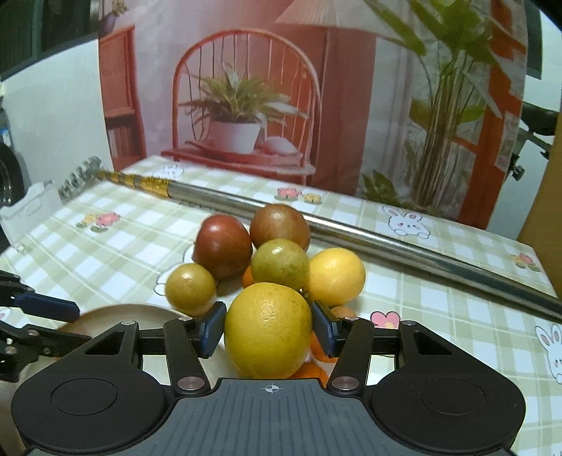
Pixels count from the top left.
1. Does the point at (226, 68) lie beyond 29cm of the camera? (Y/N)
Y.
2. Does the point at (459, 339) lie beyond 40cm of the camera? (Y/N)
N.
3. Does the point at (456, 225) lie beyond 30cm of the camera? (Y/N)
Y.
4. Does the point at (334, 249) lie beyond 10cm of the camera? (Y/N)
Y.
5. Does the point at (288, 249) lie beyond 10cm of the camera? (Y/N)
Y.
